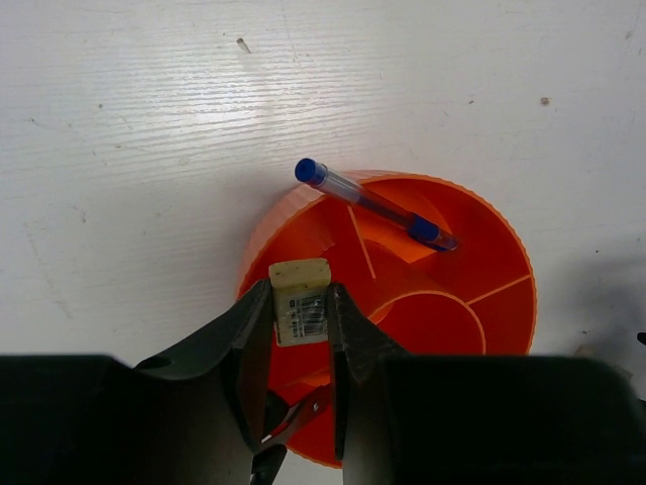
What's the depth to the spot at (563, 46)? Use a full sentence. The spot at (563, 46) sits 264 millimeters from the camera.
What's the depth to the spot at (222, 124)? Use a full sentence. The spot at (222, 124) sits 238 millimeters from the camera.
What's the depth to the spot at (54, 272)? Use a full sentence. The spot at (54, 272) sits 241 millimeters from the camera.
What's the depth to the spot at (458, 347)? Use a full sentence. The spot at (458, 347) sits 179 millimeters from the camera.
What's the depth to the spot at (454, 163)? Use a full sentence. The spot at (454, 163) sits 270 millimeters from the camera.
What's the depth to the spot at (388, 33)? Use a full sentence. The spot at (388, 33) sits 243 millimeters from the camera.
